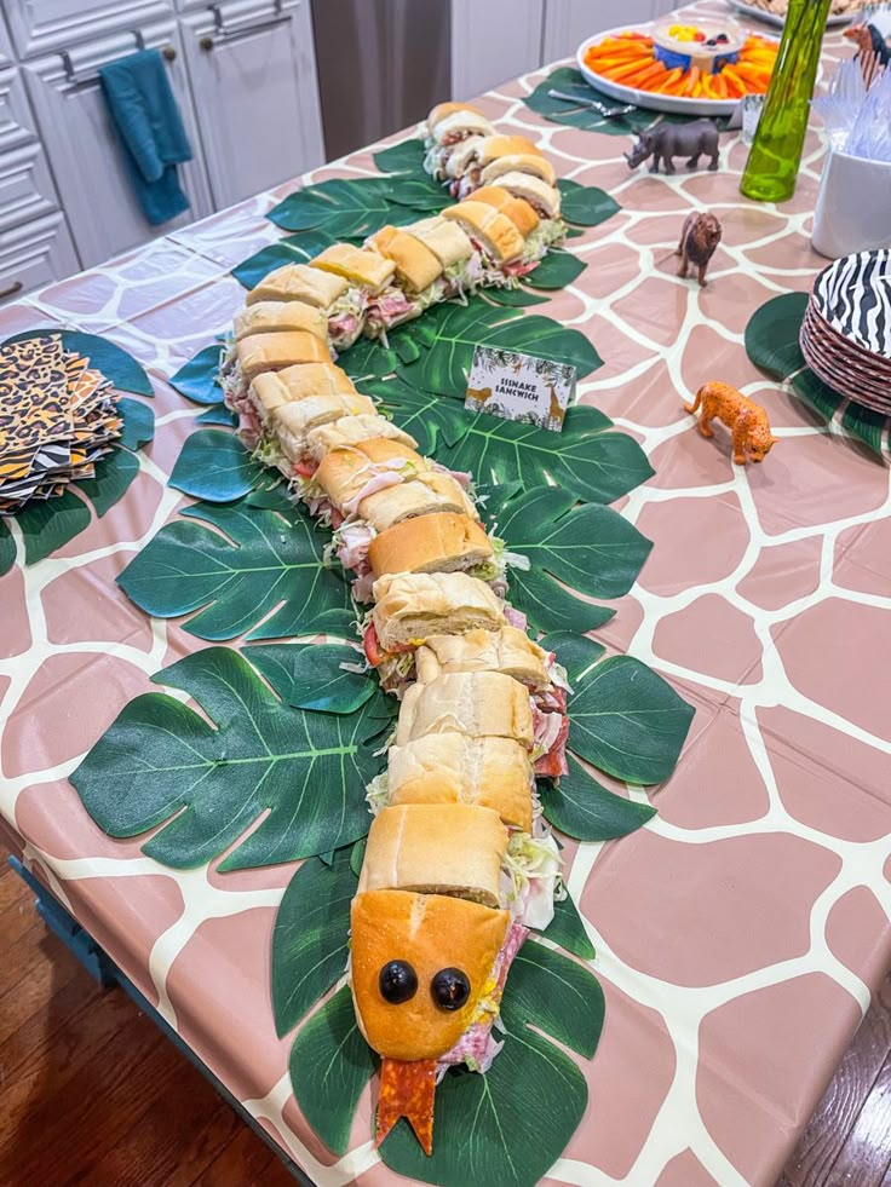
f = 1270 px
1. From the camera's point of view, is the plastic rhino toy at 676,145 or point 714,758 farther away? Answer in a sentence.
Between the plastic rhino toy at 676,145 and point 714,758, the one that lies farther from the camera is the plastic rhino toy at 676,145.
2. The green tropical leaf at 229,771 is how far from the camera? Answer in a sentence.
Relative to the camera, the green tropical leaf at 229,771 sits at a depth of 945 mm.
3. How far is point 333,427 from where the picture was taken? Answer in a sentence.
The distance from the camera to point 333,427 is 1119 mm.
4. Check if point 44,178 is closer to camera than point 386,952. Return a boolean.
false
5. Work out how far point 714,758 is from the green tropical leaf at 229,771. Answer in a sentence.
As the crow flies, point 714,758 to the green tropical leaf at 229,771 is 364 mm.
